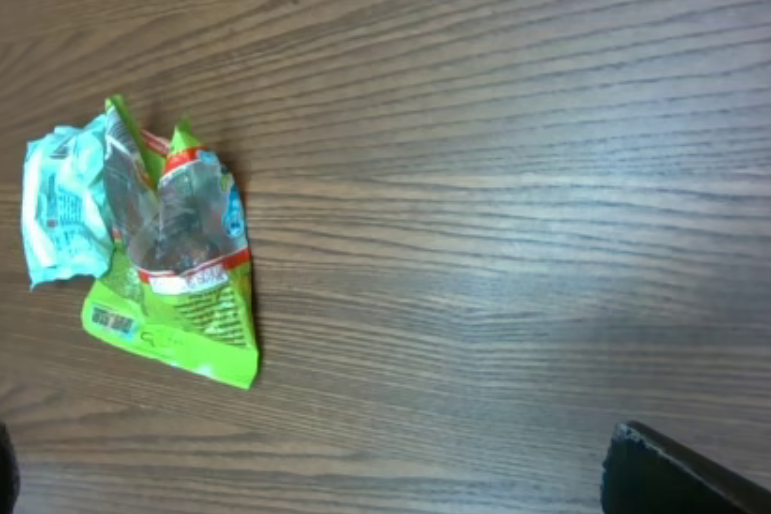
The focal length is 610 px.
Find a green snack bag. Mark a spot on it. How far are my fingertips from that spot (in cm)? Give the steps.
Where the fingertips would meet: pixel (304, 453), depth ≈ 9.5 cm
Green snack bag: pixel (167, 308), depth ≈ 38.3 cm
Forward = object depth - fingertip depth = 38.3 - 9.5 = 28.8 cm
Right of the fingertips ≈ -8.6 cm
Down from the fingertips ≈ 1.5 cm
Distance = √(forward² + right² + down²) = √(28.8² + (-8.6)² + 1.5²) = 30.1 cm
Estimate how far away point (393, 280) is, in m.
0.36
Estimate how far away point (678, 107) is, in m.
0.29
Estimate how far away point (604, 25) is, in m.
0.31
